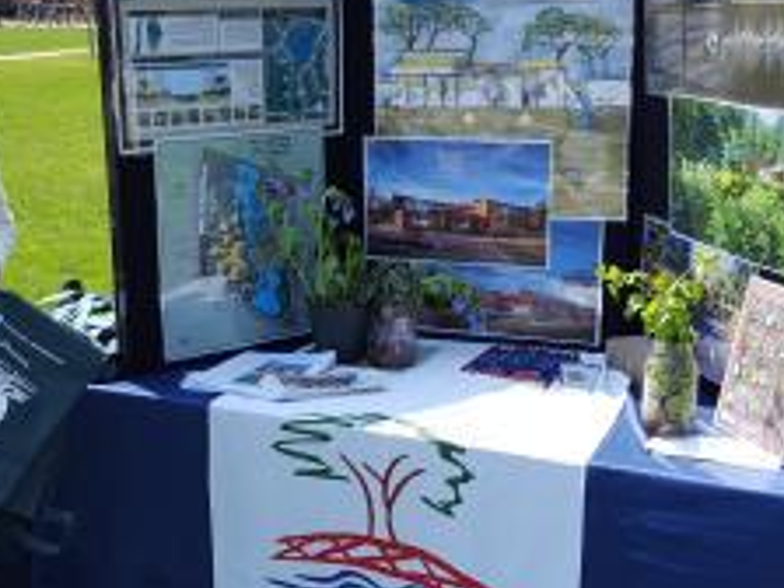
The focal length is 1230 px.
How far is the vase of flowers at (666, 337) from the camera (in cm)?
231.6
